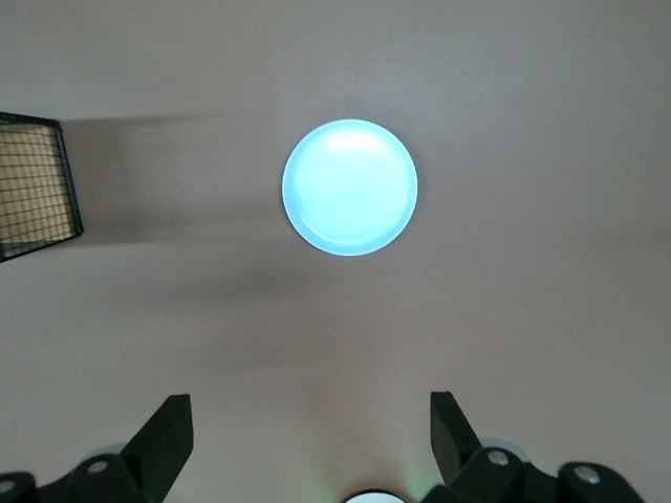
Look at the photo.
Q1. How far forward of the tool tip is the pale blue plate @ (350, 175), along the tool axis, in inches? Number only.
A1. 16.6

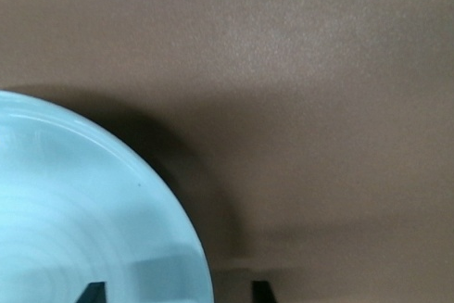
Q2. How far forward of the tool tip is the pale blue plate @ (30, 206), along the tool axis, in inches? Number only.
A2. 0.3

